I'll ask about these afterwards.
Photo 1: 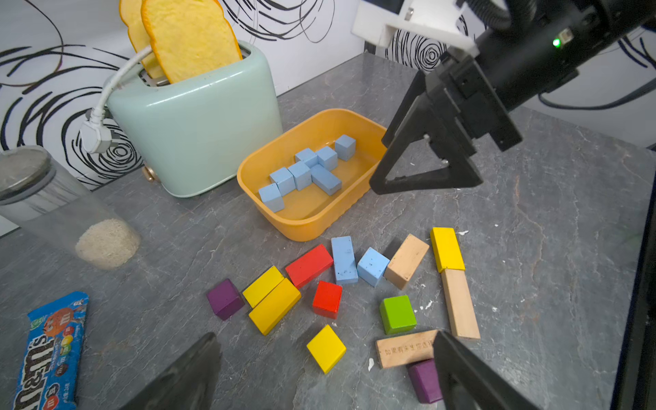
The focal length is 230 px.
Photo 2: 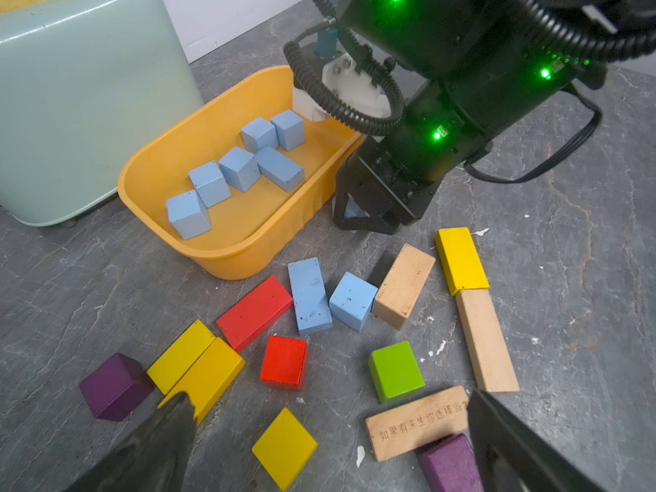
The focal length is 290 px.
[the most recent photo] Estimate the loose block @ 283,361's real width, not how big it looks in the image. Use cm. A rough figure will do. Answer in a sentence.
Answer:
A grasp on the loose block @ 283,361 requires a jaw opening of about 3cm.
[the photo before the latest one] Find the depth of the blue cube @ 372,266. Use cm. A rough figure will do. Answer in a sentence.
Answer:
The estimated depth of the blue cube @ 372,266 from the camera is 29cm.
